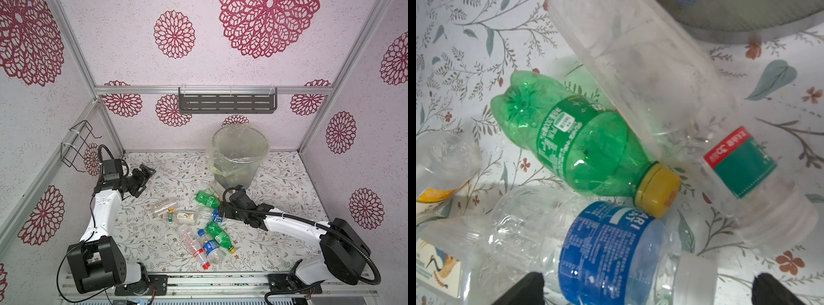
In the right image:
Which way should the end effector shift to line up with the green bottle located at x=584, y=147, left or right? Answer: Left.
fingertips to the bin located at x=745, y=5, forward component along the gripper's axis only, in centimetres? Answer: Approximately 9.1 centimetres.
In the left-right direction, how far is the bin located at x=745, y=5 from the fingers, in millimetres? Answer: 58 millimetres to the right.
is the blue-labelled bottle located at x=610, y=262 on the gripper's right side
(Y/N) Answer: N.
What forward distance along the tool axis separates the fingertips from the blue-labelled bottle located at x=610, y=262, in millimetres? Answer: Approximately 20 millimetres.
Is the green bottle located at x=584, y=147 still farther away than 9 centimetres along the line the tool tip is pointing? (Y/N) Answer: N.
